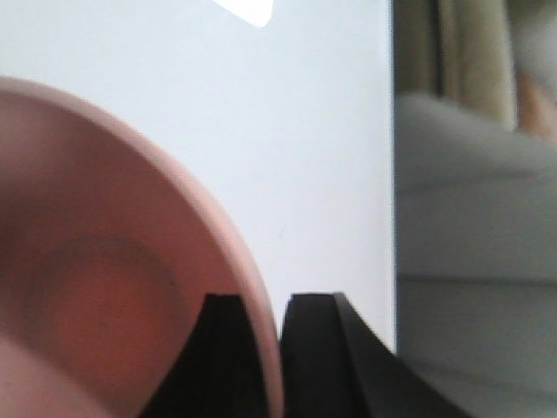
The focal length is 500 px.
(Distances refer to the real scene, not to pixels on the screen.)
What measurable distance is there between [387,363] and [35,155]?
0.102 metres

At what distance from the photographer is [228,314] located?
9.7 cm

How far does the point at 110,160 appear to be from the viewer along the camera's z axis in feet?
0.441

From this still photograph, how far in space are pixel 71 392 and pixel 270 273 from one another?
334 millimetres

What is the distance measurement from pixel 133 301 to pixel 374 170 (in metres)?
0.528

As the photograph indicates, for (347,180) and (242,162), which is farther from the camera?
(347,180)

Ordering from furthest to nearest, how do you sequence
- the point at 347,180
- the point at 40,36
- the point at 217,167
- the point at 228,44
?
the point at 347,180 → the point at 228,44 → the point at 217,167 → the point at 40,36

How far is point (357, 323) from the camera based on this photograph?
93mm

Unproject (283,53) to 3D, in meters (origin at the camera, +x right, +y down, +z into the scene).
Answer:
(0.006, -0.179, 0.576)

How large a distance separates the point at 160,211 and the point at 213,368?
0.072 m

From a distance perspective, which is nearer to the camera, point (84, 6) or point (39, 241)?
point (39, 241)

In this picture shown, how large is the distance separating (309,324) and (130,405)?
0.081 meters

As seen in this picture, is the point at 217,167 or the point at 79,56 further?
the point at 217,167

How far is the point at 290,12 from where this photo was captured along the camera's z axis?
0.605 metres

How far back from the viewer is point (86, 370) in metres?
0.153

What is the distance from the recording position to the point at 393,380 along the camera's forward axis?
0.261ft

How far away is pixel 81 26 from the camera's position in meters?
0.401

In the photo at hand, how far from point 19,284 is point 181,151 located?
0.294 m

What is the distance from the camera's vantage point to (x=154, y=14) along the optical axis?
45.6 cm

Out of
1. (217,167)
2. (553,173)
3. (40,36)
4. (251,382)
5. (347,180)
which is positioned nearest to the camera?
(251,382)

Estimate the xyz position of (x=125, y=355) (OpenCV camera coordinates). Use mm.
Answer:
(-46, 44, 153)

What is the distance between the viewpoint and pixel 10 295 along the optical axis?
0.153 meters

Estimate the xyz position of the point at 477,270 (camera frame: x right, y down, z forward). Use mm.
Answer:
(287, 88, 737)
